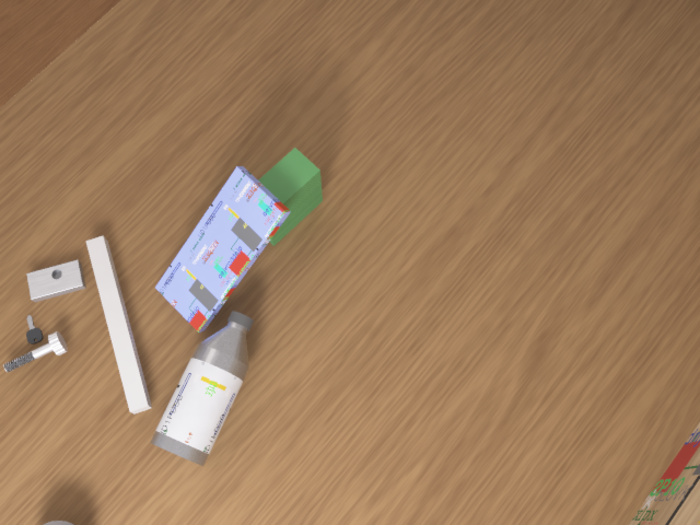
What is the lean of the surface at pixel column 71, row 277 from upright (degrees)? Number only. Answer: 90
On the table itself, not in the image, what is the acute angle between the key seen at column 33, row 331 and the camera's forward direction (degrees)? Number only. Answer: 21
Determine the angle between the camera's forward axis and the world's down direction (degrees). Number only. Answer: 18
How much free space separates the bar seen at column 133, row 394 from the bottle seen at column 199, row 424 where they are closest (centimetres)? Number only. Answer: 2.9
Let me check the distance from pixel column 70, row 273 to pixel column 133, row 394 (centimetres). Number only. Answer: 18.6
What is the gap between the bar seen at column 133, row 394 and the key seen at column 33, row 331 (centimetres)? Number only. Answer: 8.6
